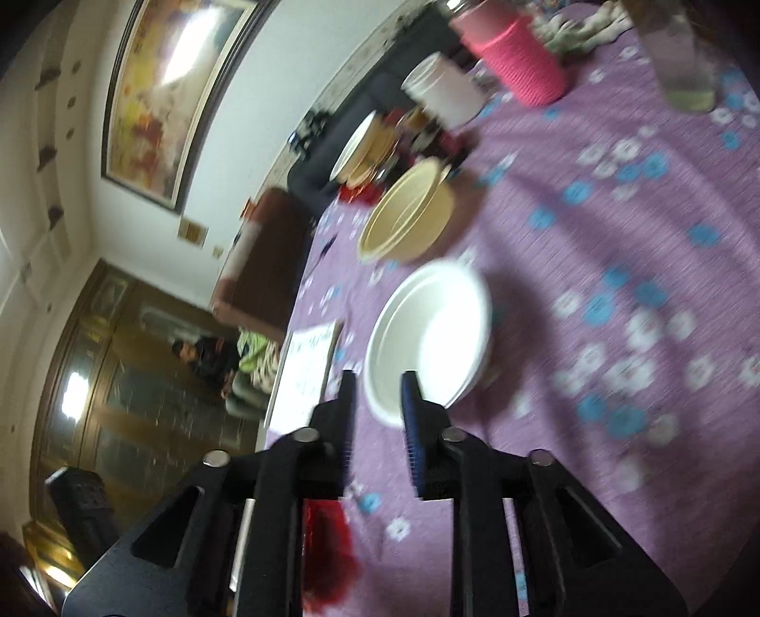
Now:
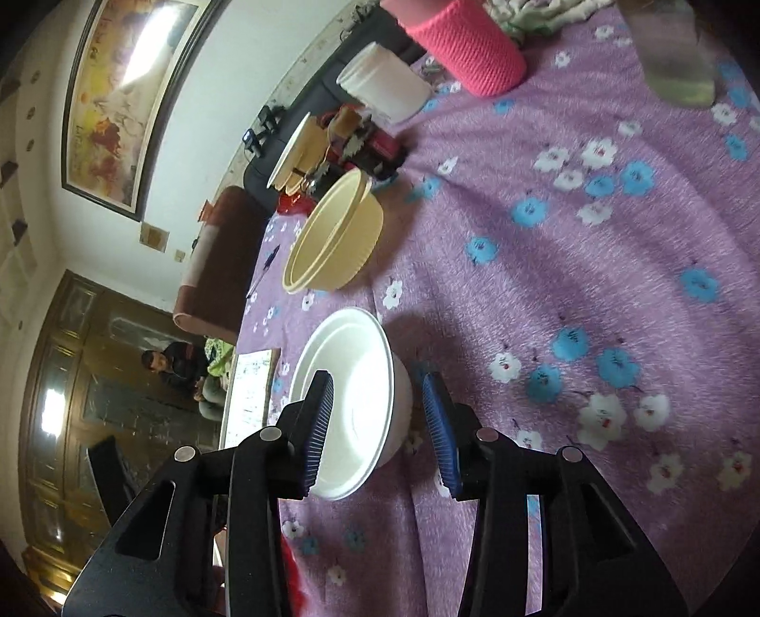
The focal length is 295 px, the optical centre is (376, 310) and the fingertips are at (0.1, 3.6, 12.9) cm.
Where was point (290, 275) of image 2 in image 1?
[366, 246]
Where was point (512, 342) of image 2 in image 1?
[572, 283]
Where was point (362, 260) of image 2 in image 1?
[436, 234]
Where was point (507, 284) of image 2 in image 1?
[562, 243]
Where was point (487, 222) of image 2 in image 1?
[543, 201]
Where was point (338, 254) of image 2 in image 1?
[419, 224]
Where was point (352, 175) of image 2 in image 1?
[427, 162]
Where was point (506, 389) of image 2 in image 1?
[569, 320]
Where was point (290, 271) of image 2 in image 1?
[366, 242]
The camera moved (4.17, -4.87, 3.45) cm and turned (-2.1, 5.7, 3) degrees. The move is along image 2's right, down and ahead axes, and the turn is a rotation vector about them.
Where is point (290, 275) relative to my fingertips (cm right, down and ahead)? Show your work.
Same point in image 1: (366, 246)
Lens distortion: small
With the camera's turn undone = (366, 246) rotated by (2.1, -5.7, -3) degrees = (333, 235)
Parallax in x = 333 - 290 = 43 px
Pixels from centre = 333 - 376 = -43 px
Depth = (focal length · move right - pixels from centre · move ahead) / parallax = (295 · 4.17 - (-43) · 3.45) / 43 = (1230.15 - (-148.35)) / 43 = 1378.5 / 43 = 32.1 cm
Right of the camera ≈ -9.7 cm
Down from the camera ≈ -4.0 cm
From the fingertips = (right, down, depth) - fingertips = (-9.7, -4.0, 32.1) - (0.1, 3.6, 12.9) = (-9.8, -7.6, 19.2) cm
Would the fingertips close on that exact spot? no
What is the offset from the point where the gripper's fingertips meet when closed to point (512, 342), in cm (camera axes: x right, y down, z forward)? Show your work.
Same point in image 1: (572, 283)
Lens distortion: too large to triangulate
Depth ≈ 14.7 cm
Right of the camera ≈ 7.4 cm
Down from the camera ≈ 1.7 cm
From the fingertips = (right, down, depth) - fingertips = (7.4, 1.7, 14.7) - (0.1, 3.6, 12.9) = (7.3, -1.9, 1.8) cm
Would the fingertips close on that exact spot? no
